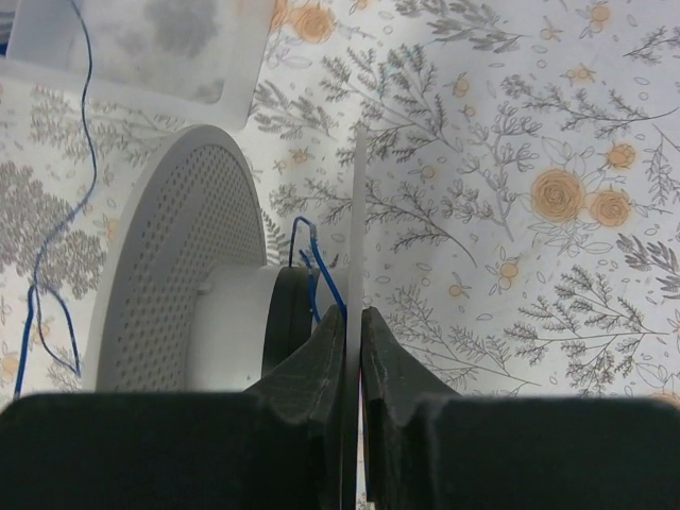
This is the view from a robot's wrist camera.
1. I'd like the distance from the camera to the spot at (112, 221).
approx. 13.9 inches
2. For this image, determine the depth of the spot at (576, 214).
approx. 13.1 inches
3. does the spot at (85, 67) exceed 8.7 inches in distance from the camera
yes
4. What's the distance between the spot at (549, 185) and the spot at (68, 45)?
approx. 14.9 inches
